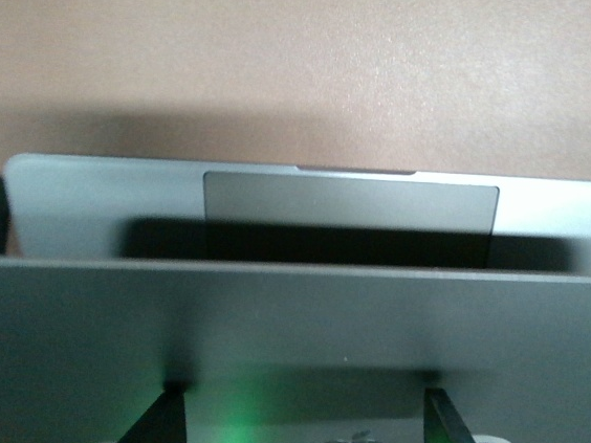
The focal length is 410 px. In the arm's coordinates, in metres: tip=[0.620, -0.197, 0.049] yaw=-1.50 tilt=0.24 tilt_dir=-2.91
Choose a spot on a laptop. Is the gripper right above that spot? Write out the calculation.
Laptop: pixel (309, 361)
Where the gripper would land: (306, 398)
Gap right in the image ≈ 0.002 m
Gap up in the image ≈ 0.031 m
Image right, in the arm's axes = (cos(yaw), sin(yaw)) = (cos(-1.50), sin(-1.50)) = (0.071, -0.997)
Image up, in the arm's axes = (-sin(yaw), cos(yaw)) = (0.997, 0.071)
Move = gap right × image right + gap up × image up = 0.002 × (0.071, -0.997) + 0.031 × (0.997, 0.071) = (0.031, 0.000) m
Goal = tip + move = (0.620, -0.197) + (0.031, 0.000) = (0.651, -0.197) m
Length of the move = √(0.031² + 0.000²) = 0.031 m
Lined up (within 0.02 m)? 0.031 ≥ 0.02, so no
